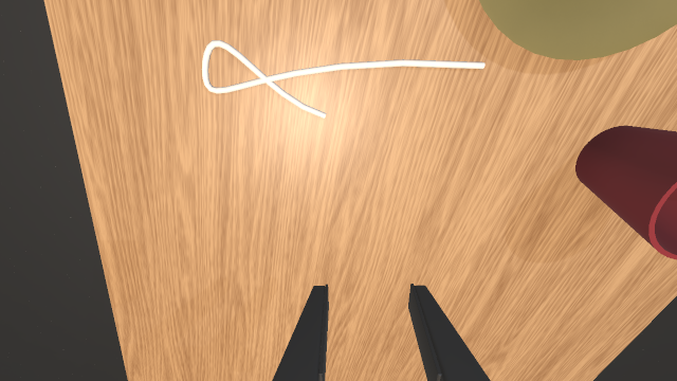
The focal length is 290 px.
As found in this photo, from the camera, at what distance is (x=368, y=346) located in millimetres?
333

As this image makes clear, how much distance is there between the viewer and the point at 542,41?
0.586 ft

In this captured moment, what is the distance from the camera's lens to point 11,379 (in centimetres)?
158.8

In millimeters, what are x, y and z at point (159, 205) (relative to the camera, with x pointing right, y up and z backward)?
(-156, -13, -256)

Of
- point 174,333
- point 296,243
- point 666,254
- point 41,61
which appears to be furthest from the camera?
point 41,61

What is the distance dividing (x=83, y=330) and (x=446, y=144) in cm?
188.0

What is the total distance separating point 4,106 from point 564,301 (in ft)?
4.808

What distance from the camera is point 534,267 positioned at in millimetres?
276

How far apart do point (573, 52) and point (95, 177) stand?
1.181 feet

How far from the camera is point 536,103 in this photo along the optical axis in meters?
0.209

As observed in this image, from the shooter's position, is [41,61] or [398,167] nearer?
[398,167]

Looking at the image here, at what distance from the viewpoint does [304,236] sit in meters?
0.267

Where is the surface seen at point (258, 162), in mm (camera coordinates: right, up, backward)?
(-64, 22, -235)

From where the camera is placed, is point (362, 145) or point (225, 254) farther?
point (225, 254)

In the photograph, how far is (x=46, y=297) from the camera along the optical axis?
1.299 m

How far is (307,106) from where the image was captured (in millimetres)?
211

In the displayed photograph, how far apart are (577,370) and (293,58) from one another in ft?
1.496
